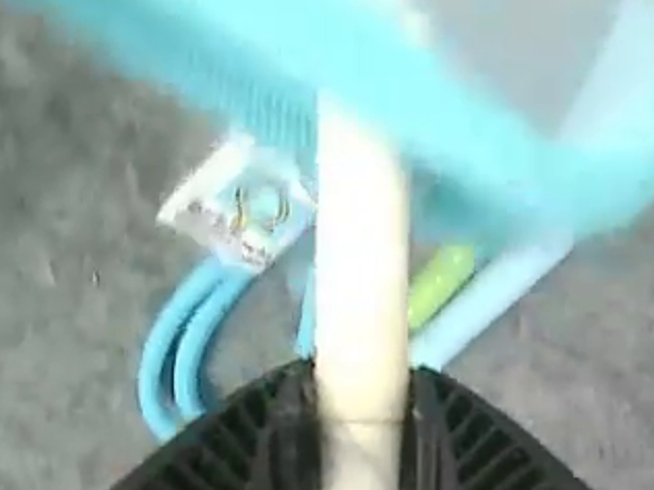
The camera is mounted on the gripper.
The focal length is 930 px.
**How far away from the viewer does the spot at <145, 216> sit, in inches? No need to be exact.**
9in

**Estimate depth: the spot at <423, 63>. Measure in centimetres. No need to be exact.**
12cm

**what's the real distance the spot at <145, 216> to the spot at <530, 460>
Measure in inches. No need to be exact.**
5in

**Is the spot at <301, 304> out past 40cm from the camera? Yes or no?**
no

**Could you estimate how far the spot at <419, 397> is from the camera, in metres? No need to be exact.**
0.13m

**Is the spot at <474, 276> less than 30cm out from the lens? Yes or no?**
yes

